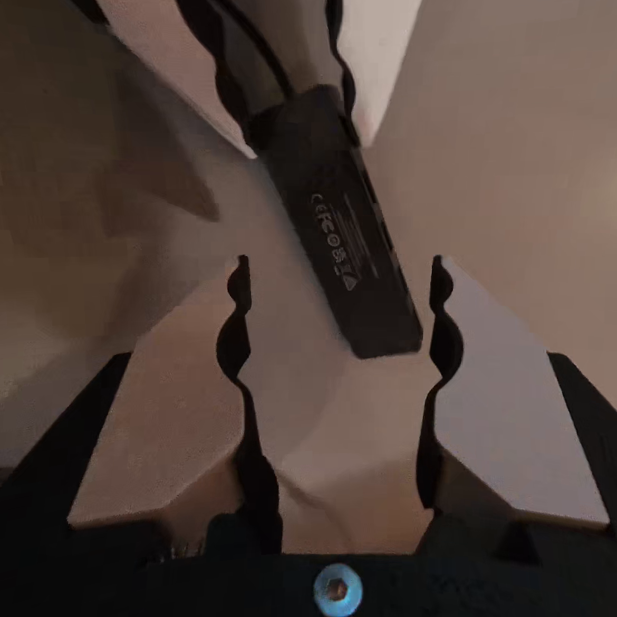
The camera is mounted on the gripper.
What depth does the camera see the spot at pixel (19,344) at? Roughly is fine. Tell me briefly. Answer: 144 mm from the camera.
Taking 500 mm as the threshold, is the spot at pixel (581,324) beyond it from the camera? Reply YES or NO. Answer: NO
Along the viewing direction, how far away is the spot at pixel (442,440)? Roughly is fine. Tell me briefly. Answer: That's 71 mm.
